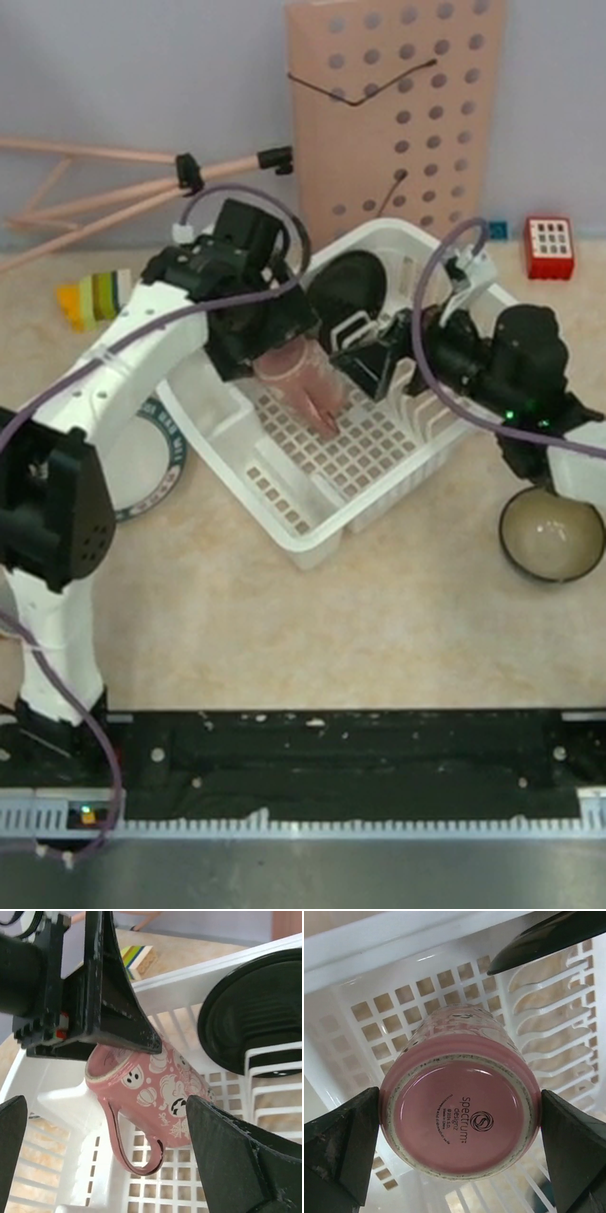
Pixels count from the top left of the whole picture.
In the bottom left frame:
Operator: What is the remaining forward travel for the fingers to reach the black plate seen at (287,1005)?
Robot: About 128 millimeters.
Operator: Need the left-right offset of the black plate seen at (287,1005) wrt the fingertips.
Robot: Right by 170 millimeters.
